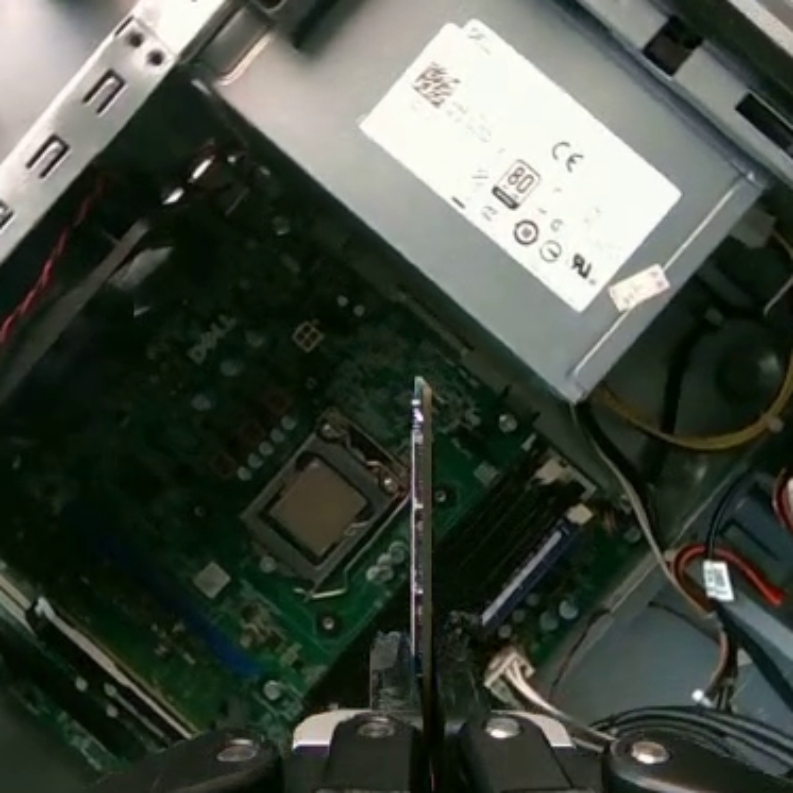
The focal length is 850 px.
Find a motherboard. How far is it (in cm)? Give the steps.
Position in the image: (171, 538)
Edge pixels: (88, 757), (442, 338)
Span in the image = √((442 - 88)² + (757 - 338)²) = 549 px
Real span ≈ 24.5 cm
Depth = focal length · real span / span in the image = 850 · 24.5 / 549 = 37.9 cm
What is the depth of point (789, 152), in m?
0.216
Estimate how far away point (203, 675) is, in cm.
33.5
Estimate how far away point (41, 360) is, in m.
0.232
